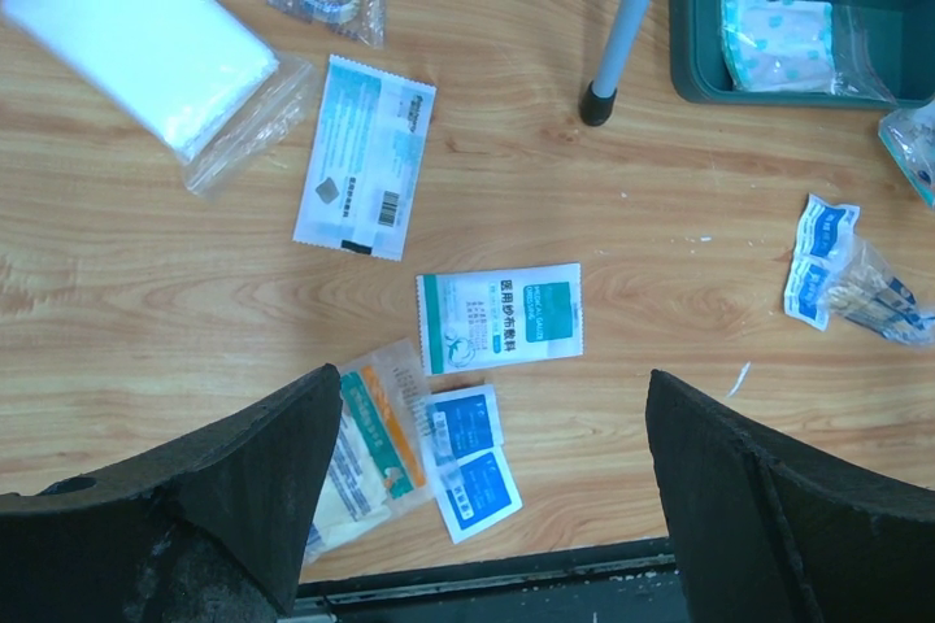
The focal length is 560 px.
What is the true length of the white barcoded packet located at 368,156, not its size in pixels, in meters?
That's around 0.102 meters.

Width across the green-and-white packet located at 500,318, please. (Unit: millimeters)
It measures about 59 millimeters.

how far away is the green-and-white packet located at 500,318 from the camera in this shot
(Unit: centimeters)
About 34.4 centimeters.

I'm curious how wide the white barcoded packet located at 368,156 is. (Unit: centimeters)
I'd say 6.0 centimeters.

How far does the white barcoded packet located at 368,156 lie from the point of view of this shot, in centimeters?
31.2 centimeters from the camera.

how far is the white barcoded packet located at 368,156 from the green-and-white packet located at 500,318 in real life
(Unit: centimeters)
approx 12.1 centimeters

